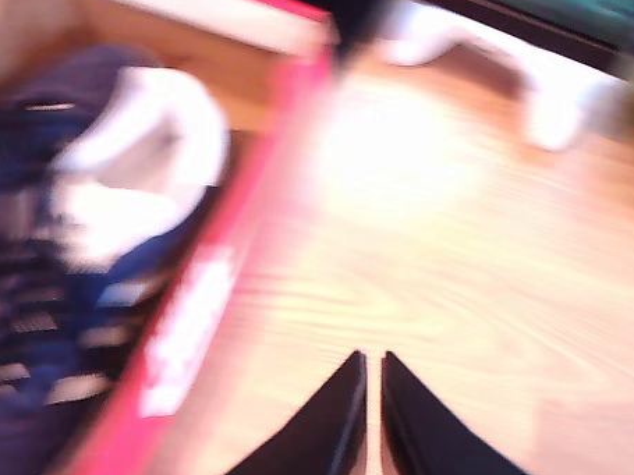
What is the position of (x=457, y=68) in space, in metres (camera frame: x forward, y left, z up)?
(0.500, -0.112, 0.135)

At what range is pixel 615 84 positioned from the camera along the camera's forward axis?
49.0 cm

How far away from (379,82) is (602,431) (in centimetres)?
29.4

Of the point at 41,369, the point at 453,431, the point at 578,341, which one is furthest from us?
the point at 578,341

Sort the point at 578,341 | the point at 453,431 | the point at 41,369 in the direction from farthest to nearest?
the point at 578,341
the point at 41,369
the point at 453,431

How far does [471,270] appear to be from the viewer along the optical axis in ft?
1.380

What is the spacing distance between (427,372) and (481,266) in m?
0.083

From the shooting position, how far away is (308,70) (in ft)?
1.243

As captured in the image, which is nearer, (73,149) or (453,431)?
(453,431)

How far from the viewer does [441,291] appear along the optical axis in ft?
1.359

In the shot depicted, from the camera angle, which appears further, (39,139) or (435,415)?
(39,139)

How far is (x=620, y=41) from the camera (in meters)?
0.338

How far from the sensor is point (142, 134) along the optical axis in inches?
15.00

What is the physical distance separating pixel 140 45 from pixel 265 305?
21.7 centimetres

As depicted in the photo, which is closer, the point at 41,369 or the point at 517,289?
the point at 41,369

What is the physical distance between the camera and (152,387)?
338 mm

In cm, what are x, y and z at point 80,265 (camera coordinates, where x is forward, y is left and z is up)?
(33.2, 11.9, -1.4)

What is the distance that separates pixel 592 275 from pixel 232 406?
0.251 meters

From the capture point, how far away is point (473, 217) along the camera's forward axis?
1.439ft

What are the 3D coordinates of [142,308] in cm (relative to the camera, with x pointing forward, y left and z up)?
(34.6, 9.2, -3.8)

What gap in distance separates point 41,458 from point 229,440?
0.100m

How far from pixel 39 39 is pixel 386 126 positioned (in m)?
0.254

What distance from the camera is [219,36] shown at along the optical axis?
0.417 metres
